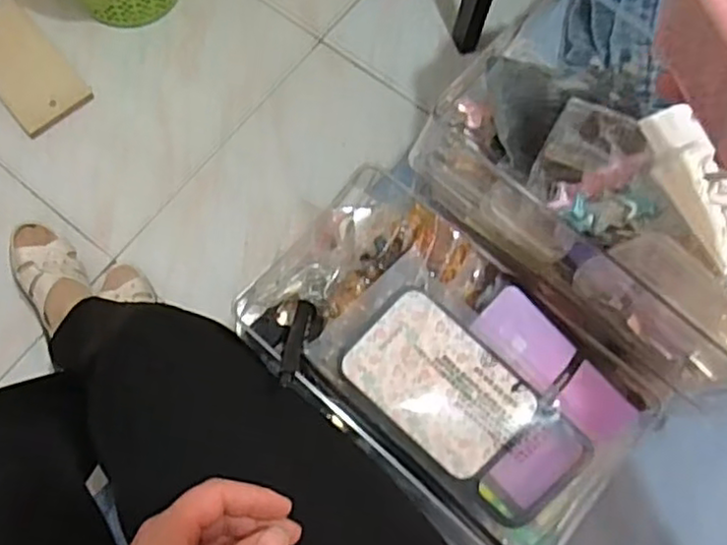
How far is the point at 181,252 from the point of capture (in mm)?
984

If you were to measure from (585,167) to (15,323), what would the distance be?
0.838 m

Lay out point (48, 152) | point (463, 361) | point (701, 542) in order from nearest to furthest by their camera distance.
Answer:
point (463, 361), point (701, 542), point (48, 152)

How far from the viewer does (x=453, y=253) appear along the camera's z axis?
1.597ft

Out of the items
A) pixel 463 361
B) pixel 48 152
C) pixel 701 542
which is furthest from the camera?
pixel 48 152

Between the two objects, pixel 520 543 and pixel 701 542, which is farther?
pixel 701 542

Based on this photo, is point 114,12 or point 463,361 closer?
point 463,361

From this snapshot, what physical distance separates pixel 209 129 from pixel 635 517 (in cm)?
78.6

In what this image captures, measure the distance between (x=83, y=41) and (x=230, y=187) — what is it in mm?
383

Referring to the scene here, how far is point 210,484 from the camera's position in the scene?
35.7 centimetres

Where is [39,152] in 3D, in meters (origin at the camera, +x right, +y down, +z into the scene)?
(-0.519, -0.192, 1.003)

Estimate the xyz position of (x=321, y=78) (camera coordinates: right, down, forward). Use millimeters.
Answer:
(-77, -317, 1105)

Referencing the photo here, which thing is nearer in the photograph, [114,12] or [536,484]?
[536,484]

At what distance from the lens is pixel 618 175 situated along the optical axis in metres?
0.467

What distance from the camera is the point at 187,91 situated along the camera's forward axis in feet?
3.464

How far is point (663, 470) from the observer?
1.773 feet

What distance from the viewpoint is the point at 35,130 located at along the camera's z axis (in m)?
1.009

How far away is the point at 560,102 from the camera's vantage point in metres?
0.470

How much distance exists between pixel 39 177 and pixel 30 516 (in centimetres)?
66.7

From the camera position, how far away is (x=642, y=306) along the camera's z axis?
0.484m

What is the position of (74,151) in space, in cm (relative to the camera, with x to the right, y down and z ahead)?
(-46.6, -19.4, 101.6)

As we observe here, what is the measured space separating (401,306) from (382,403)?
66 mm

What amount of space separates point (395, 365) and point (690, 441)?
0.236 metres
